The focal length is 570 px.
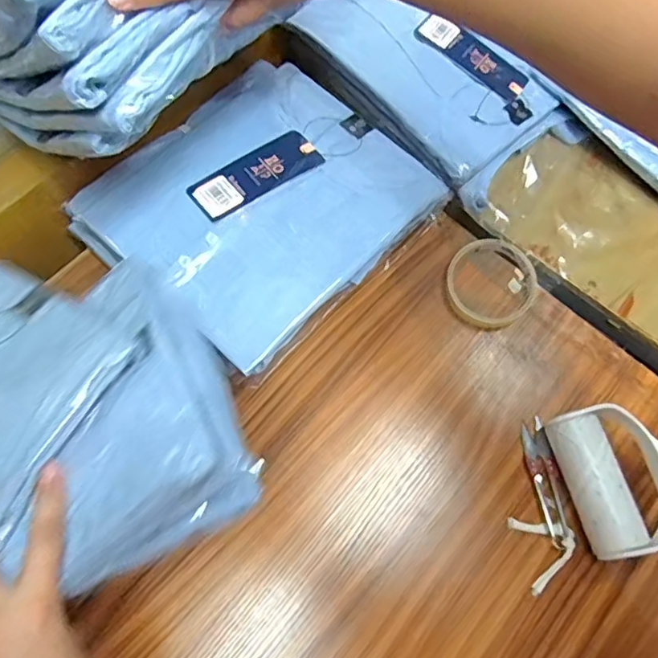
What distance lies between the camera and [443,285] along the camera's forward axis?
53.0cm

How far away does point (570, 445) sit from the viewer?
450 mm

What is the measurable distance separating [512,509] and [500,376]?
0.12 metres

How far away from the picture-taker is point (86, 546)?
30.4cm

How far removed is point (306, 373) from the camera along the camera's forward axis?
485 millimetres

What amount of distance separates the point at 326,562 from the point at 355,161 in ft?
1.13

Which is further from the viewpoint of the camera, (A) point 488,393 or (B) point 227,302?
(A) point 488,393

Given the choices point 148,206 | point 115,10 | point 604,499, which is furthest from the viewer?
point 148,206

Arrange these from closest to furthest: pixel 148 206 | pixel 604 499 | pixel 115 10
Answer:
1. pixel 115 10
2. pixel 604 499
3. pixel 148 206

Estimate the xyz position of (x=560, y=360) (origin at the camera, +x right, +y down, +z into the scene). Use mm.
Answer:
(209, 28, 514)

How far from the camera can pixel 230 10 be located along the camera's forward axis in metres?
0.37

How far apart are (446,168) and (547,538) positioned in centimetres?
32.8

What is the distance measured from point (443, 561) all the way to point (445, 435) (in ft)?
0.33

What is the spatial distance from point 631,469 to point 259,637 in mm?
336

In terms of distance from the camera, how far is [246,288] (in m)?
0.46

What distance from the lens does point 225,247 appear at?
46.6cm

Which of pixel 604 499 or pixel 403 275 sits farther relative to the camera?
pixel 403 275

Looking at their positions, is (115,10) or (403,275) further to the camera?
(403,275)

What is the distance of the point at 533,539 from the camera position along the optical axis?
17.82 inches

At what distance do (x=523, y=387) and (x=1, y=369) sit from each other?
41.2 cm

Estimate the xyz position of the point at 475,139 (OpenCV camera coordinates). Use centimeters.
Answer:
(13.7, -17.7, 53.3)

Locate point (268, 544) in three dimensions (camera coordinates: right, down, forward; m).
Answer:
(-0.047, 0.168, 0.440)

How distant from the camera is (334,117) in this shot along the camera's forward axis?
0.54m
